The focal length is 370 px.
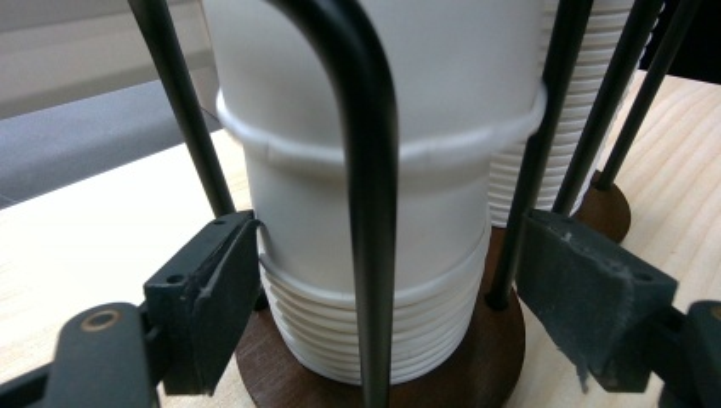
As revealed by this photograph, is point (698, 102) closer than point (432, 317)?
No

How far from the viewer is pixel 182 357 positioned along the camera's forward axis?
0.200ft

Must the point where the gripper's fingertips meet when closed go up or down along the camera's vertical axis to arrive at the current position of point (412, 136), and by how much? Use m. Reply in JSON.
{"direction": "up", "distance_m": 0.018}

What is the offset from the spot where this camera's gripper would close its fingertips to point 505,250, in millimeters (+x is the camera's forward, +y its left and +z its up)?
(5, -37, -7)

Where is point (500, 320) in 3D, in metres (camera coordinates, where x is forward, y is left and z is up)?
(0.132, -0.050, -0.041)

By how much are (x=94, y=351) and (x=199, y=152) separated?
57 millimetres

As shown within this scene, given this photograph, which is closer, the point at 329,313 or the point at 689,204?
the point at 329,313

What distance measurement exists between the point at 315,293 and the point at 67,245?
169mm

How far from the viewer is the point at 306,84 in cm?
5.2

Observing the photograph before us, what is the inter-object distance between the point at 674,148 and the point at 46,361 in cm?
34.5

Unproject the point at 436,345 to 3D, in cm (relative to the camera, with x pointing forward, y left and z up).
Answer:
(10.8, -2.2, -4.1)

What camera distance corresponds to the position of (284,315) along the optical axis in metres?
0.09

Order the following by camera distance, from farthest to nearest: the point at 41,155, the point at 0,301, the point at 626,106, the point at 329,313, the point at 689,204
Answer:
the point at 41,155
the point at 626,106
the point at 689,204
the point at 0,301
the point at 329,313

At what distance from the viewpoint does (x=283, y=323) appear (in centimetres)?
10.4

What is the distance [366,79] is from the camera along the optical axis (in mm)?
33

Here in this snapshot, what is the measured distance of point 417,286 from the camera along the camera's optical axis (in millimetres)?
88

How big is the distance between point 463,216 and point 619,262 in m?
0.03

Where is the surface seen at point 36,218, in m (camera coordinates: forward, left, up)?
(0.206, 0.183, -0.008)

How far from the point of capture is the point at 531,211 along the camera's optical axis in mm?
93

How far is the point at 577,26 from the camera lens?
0.256ft

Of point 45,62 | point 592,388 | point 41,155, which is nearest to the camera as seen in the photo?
point 592,388

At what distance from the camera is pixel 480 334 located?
0.418ft

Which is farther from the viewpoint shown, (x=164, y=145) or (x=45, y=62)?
(x=164, y=145)

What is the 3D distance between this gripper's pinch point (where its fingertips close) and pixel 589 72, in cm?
8.1

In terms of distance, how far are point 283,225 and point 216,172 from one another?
0.04 meters

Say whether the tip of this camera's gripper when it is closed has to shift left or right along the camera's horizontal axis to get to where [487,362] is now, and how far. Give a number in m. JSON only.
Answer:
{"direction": "right", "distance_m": 0.032}

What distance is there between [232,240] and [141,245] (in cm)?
13.9
